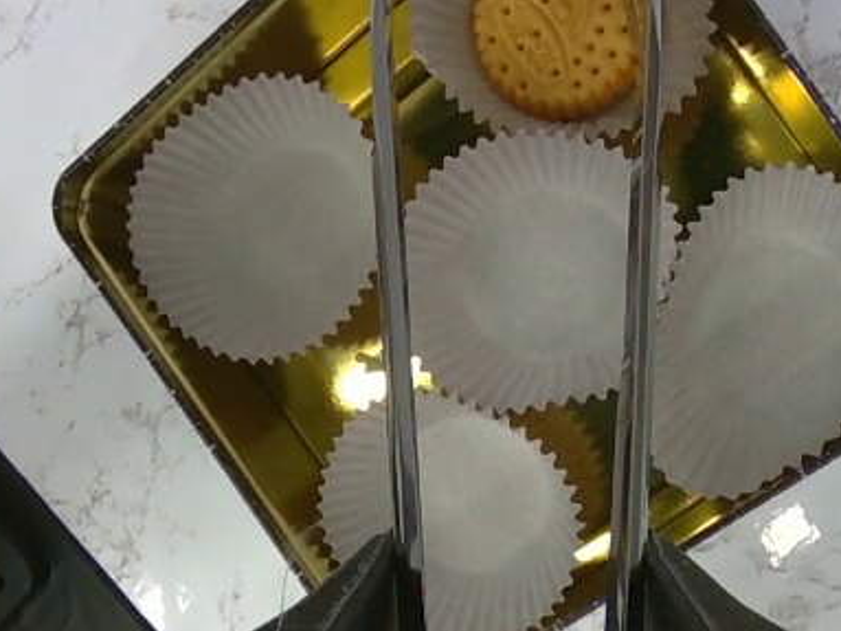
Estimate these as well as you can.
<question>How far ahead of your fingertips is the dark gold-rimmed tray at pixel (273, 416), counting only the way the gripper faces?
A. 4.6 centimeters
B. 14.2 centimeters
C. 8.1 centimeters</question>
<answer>C. 8.1 centimeters</answer>
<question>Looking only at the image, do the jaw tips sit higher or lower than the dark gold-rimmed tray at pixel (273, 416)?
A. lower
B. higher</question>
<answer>A. lower</answer>
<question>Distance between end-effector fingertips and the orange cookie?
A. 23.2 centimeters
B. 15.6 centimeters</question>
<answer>B. 15.6 centimeters</answer>
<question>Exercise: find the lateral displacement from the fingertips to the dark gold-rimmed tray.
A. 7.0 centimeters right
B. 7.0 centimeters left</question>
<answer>B. 7.0 centimeters left</answer>
